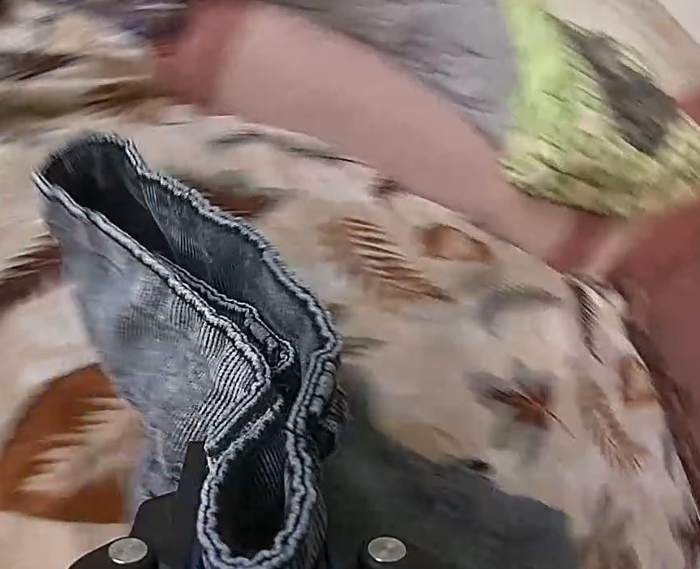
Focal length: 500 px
Q: farther from camera: the spot at (647, 251) or the spot at (407, 565)?
A: The spot at (647, 251).
Q: Find the distance between the spot at (499, 267) and the spot at (624, 290).
A: 0.333 meters.
Q: What depth does the camera see the spot at (413, 210) at?
A: 0.707 meters.
Q: So how far away from us is the spot at (499, 267) in this picture?
A: 0.718 meters.
